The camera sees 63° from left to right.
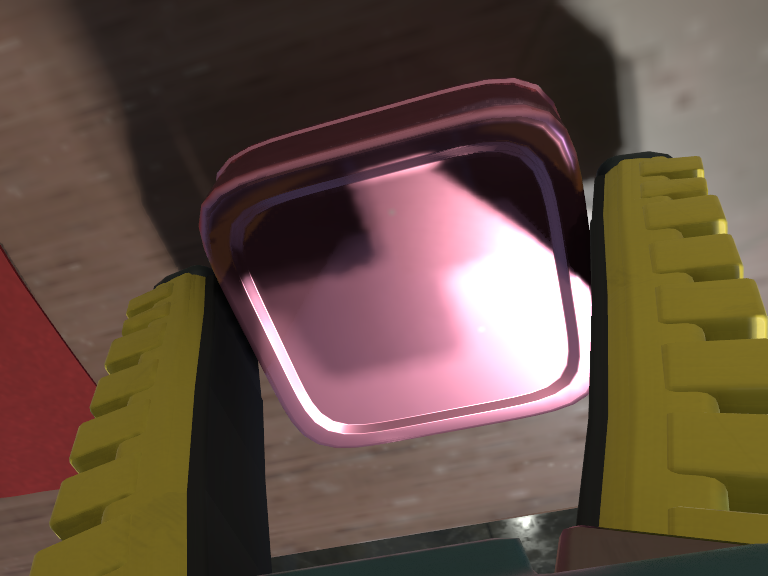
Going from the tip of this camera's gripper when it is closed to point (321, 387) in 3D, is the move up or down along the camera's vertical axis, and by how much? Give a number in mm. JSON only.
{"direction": "down", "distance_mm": 26}

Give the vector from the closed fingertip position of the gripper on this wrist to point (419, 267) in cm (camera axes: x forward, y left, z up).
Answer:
(-1.1, -0.2, 0.2)

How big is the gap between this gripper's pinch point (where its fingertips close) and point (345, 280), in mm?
16

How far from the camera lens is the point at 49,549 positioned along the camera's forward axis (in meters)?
0.080

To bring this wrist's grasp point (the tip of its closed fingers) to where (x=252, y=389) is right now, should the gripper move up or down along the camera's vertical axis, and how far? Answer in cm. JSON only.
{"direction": "down", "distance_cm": 2.4}

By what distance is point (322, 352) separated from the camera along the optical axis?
0.142 metres

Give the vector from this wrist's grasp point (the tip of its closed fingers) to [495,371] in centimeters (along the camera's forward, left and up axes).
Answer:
(0.3, -2.0, -2.2)

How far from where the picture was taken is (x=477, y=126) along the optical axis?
112mm

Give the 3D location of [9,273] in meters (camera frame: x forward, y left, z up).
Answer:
(0.171, 0.102, 0.004)

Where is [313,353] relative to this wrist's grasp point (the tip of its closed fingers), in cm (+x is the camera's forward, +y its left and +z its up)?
(0.2, 2.2, -1.7)

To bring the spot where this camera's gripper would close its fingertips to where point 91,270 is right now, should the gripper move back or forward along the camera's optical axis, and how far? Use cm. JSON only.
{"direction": "forward", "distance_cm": 3.1}

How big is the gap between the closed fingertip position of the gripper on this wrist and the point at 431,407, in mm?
33

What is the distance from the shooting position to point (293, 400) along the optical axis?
5.87 inches

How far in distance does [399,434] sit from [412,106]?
7.8 cm

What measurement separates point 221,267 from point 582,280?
0.074 meters

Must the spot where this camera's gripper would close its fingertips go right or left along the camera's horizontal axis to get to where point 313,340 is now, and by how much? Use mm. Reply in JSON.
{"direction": "left", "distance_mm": 21}

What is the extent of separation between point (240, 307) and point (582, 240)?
2.83 inches

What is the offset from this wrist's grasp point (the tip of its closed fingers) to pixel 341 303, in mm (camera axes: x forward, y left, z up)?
(-6, 15, -6)

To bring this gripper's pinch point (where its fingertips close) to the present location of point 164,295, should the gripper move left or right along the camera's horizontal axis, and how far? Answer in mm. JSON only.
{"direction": "left", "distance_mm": 52}

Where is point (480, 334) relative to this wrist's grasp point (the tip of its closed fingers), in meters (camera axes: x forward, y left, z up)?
(-0.002, -0.015, -0.013)
